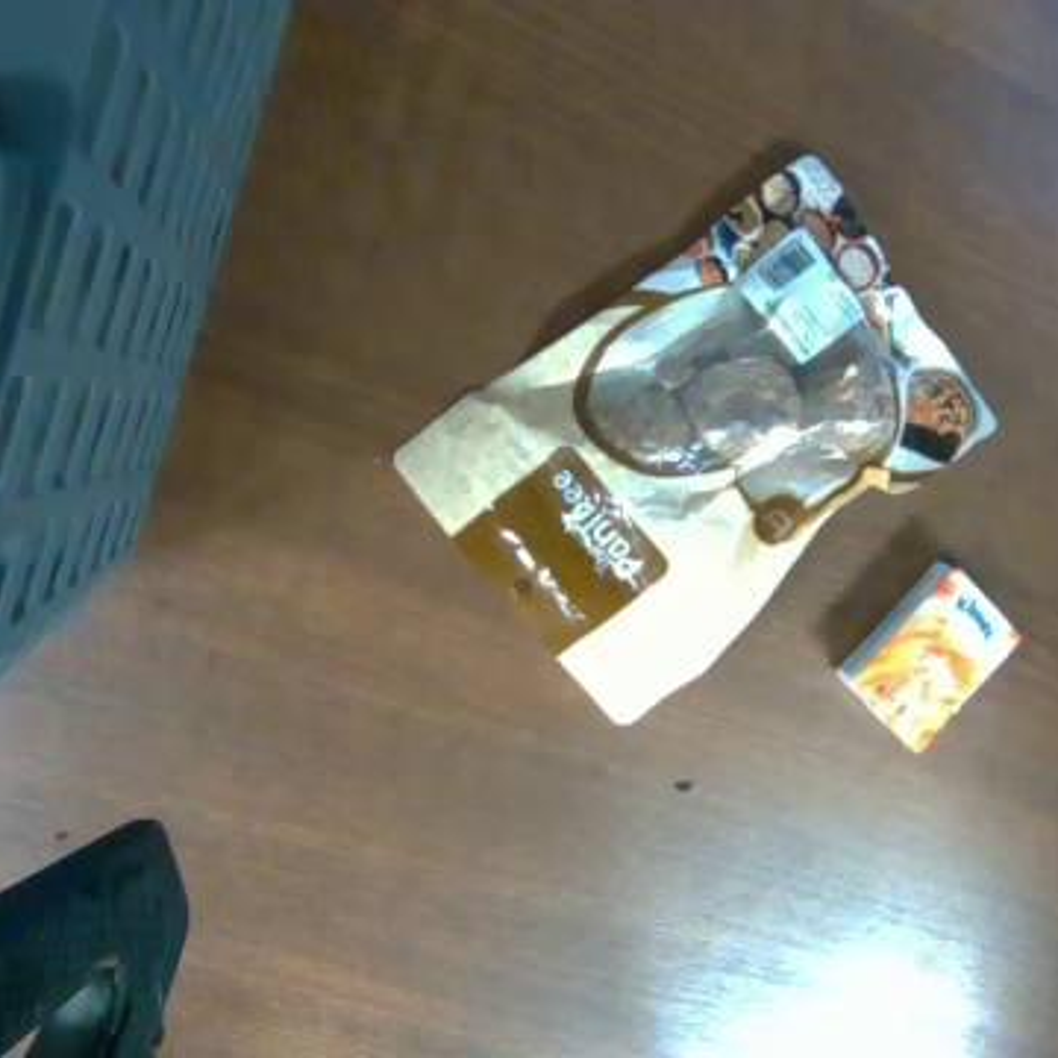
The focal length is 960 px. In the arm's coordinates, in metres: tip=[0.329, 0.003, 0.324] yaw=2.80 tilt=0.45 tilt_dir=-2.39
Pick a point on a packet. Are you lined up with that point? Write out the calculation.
Packet: at (633, 480)
Where the gripper would land: (497, 563)
Gap right in the picture: about 0.057 m
Gap up in the picture: about 0.036 m
Picture right, in the arm's axes = (cos(yaw), sin(yaw)) = (cos(2.80), sin(2.80)) = (-0.942, 0.335)
Picture up, in the arm's axes = (-sin(yaw), cos(yaw)) = (-0.335, -0.942)
Move = gap right * picture right + gap up * picture up = 0.057 * (-0.942, 0.335) + 0.036 * (-0.335, -0.942) = (-0.066, -0.015) m
New position = tip + move = (0.329, 0.003) + (-0.066, -0.015) = (0.263, -0.012) m
Length of the move = sqrt((-0.066)^2 + (-0.015)^2) = 0.068 m
Lined up (within 0.02 m)? 0.068 >= 0.02, so no
